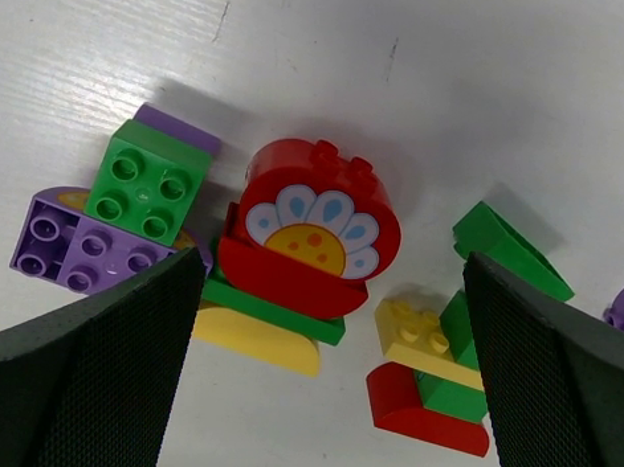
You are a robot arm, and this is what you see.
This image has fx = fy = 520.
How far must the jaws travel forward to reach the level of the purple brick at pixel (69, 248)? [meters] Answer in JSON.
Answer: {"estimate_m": 0.019}
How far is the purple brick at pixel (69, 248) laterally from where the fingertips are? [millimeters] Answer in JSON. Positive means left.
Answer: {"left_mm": 93}
